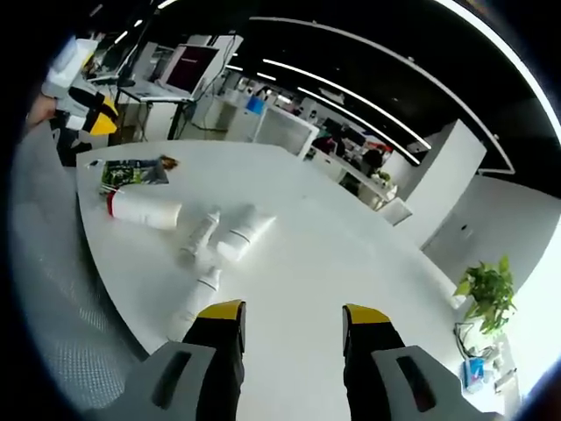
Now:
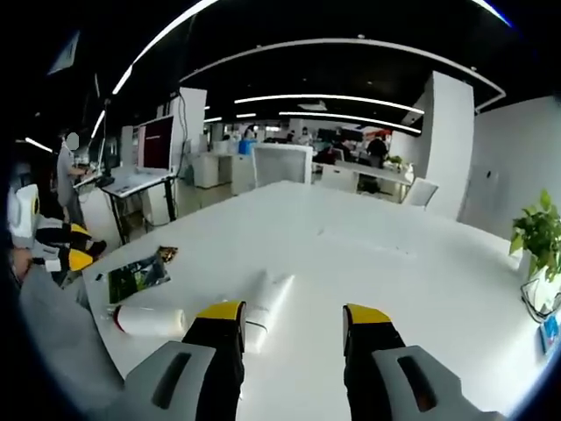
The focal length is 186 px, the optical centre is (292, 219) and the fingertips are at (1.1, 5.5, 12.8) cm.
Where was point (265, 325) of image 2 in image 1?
[249, 240]
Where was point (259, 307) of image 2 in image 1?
[246, 225]
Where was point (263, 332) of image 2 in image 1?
[246, 244]
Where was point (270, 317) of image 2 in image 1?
[253, 236]
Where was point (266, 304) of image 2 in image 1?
[252, 225]
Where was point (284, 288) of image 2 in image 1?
[266, 223]
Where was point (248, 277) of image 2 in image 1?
[238, 203]
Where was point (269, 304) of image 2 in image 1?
[254, 226]
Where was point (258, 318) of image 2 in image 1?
[244, 232]
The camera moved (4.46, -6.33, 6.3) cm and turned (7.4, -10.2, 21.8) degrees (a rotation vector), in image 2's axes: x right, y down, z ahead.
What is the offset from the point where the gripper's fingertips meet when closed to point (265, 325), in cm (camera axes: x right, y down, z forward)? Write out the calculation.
Match in image 1: (249, 240)
Lens distortion: too large to triangulate
Depth by eye ≈ 22.1 cm
Right of the camera ≈ -3.7 cm
Down from the camera ≈ 14.4 cm
Offset = (right, down, depth) - fingertips = (-3.7, 14.4, 22.1) - (1.1, 5.5, 12.8) = (-4.8, 8.9, 9.3) cm
Between the fingers? no
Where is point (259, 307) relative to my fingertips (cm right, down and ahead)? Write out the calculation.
Match in image 1: (246, 225)
Lens distortion: too large to triangulate
Depth by eye ≈ 25.0 cm
Right of the camera ≈ -4.9 cm
Down from the camera ≈ 13.0 cm
Offset = (right, down, depth) - fingertips = (-4.9, 13.0, 25.0) - (1.1, 5.5, 12.8) = (-6.0, 7.5, 12.2) cm
Between the fingers? no
